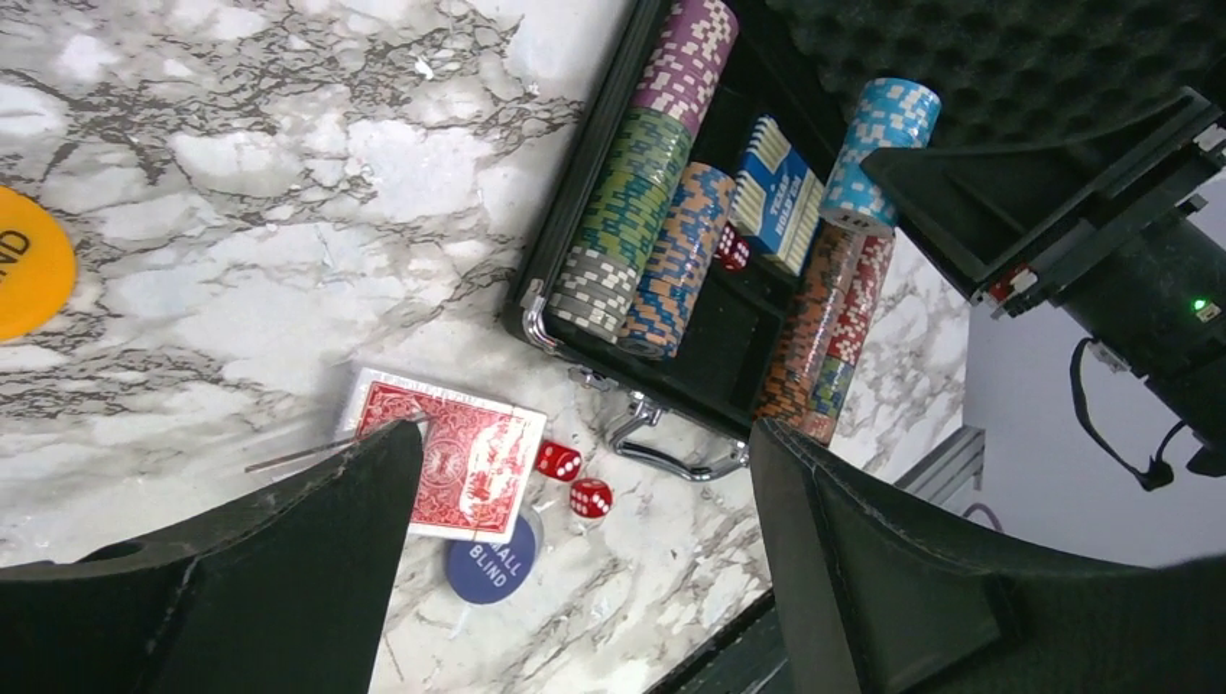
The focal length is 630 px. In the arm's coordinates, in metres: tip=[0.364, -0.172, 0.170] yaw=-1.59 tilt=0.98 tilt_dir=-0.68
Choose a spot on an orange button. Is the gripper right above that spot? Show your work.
Orange button: pixel (29, 260)
Spot straight below the gripper: (352, 357)
Offset right in the image ≈ -0.096 m
Offset up in the image ≈ 0.041 m
Image right, in the arm's axes = (cos(yaw), sin(yaw)) = (cos(-1.59), sin(-1.59)) = (-0.019, -1.000)
Image up, in the arm's axes = (-sin(yaw), cos(yaw)) = (1.000, -0.019)
Move = offset right × image right + offset up × image up = -0.096 × (-0.019, -1.000) + 0.041 × (1.000, -0.019) = (0.043, 0.095) m
Target = tip + move = (0.364, -0.172) + (0.043, 0.095) = (0.407, -0.077) m
Length of the move = √(0.043² + 0.095²) = 0.104 m
Lined up (within 0.02 m)? 0.104 ≥ 0.02, so no
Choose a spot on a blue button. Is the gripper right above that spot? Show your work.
Blue button: pixel (489, 564)
Spot straight below the gripper: (352, 357)
Offset right in the image ≈ 0.056 m
Offset up in the image ≈ -0.110 m
Image right, in the arm's axes = (cos(yaw), sin(yaw)) = (cos(-1.59), sin(-1.59)) = (-0.019, -1.000)
Image up, in the arm's axes = (-sin(yaw), cos(yaw)) = (1.000, -0.019)
Move = offset right × image right + offset up × image up = 0.056 × (-0.019, -1.000) + (-0.110) × (1.000, -0.019) = (-0.111, -0.054) m
Target = tip + move = (0.364, -0.172) + (-0.111, -0.054) = (0.253, -0.226) m
Length of the move = √((-0.111)² + (-0.054)²) = 0.123 m
Lined up (within 0.02 m)? 0.123 ≥ 0.02, so no
